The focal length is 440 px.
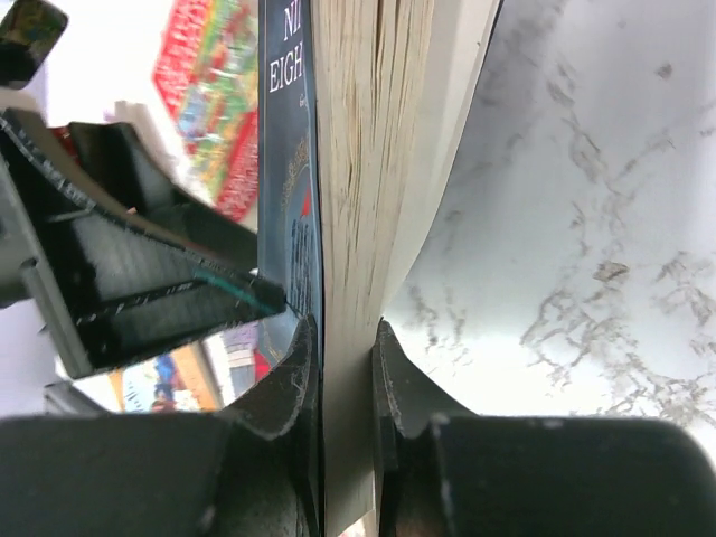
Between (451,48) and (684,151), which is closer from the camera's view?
(451,48)

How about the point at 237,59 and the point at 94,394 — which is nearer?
the point at 237,59

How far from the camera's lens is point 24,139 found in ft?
0.47

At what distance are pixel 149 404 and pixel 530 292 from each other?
1.347 ft

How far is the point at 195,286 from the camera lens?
17.9 cm

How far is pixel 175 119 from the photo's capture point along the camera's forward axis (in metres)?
0.38

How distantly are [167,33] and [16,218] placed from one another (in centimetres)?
30.4

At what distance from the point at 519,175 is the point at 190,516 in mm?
210

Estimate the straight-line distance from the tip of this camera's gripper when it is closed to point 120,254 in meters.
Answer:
0.10

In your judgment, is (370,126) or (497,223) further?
(497,223)

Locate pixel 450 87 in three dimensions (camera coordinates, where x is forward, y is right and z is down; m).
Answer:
(0.135, 0.029, -0.056)

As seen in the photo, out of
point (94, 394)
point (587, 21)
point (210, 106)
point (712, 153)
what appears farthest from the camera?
point (94, 394)

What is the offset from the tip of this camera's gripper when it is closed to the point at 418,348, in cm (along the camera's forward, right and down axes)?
(10.3, 3.8, 2.5)

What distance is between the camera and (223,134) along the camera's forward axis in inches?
13.20

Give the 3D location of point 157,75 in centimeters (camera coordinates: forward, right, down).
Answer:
(40.0, -18.3, -17.9)

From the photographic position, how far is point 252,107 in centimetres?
30.7

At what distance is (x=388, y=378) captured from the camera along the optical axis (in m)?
0.10

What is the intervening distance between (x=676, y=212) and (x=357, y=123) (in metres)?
0.14

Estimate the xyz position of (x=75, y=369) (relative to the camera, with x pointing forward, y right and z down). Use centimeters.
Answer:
(16.4, -10.6, 3.8)

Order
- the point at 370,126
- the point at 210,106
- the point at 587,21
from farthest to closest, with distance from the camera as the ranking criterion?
the point at 210,106
the point at 587,21
the point at 370,126

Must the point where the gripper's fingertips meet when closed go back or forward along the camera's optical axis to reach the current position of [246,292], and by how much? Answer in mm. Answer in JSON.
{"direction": "forward", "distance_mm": 36}

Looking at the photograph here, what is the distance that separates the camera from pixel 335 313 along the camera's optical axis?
12.3cm

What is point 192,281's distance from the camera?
0.18 meters

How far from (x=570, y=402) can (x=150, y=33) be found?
490 mm

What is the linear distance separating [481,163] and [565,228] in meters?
0.05

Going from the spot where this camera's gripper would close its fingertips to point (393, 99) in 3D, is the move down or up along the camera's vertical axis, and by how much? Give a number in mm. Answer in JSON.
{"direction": "up", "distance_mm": 70}

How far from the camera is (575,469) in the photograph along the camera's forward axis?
0.03 metres
